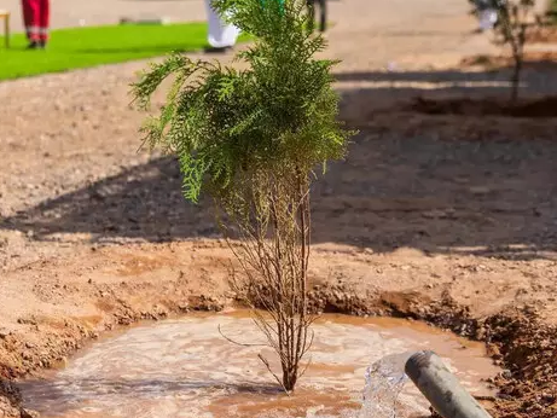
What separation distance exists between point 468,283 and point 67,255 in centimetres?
254

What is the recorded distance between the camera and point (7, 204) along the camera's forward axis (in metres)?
9.50

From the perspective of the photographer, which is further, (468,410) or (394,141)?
(394,141)

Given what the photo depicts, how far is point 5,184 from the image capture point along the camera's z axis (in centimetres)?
1025

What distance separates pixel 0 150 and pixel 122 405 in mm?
6047

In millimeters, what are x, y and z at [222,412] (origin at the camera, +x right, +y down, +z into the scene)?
(-263, 963, 6018)

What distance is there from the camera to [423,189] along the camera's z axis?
10344mm

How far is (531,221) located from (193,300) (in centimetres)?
287

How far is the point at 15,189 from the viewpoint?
10.1 m

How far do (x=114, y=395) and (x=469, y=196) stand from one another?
15.2ft

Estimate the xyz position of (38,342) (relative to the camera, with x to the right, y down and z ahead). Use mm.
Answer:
(-1258, 699, 6632)

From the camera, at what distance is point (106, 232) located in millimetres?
8802

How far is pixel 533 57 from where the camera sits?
22241mm

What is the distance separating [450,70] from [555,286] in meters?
12.3

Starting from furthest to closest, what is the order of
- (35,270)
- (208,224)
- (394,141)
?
(394,141), (208,224), (35,270)

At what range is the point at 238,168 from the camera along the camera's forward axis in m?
5.56

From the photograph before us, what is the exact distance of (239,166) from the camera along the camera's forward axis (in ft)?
18.2

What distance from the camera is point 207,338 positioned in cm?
710

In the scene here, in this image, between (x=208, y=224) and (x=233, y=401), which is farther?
(x=208, y=224)

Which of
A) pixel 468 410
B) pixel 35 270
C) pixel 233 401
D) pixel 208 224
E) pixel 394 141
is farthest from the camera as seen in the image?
pixel 394 141

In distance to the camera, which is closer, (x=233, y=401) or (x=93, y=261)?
(x=233, y=401)

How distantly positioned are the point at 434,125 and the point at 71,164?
409 cm

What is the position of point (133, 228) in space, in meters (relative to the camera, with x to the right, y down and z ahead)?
(-1.02, 0.14, 8.92)
